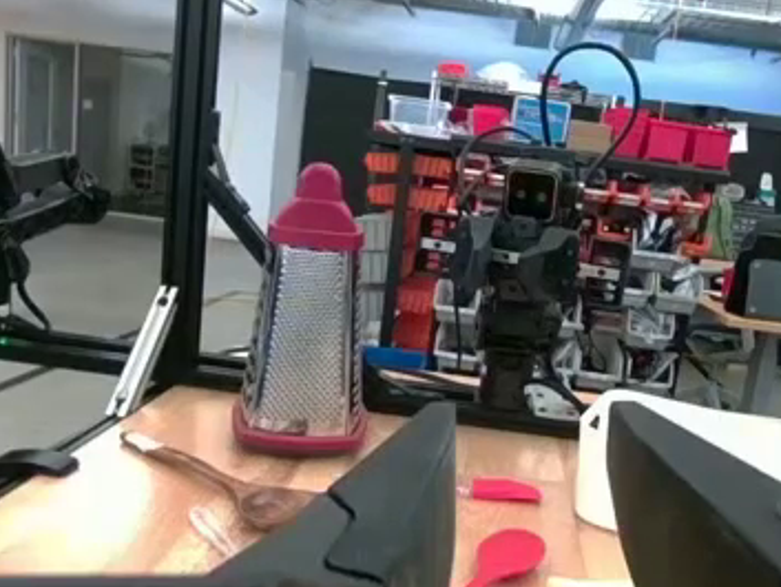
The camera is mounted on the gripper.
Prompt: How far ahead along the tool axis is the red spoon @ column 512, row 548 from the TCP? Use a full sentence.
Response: Counting only the direction the gripper points, the red spoon @ column 512, row 548 is ahead of the jaw tips by 32.6 centimetres.

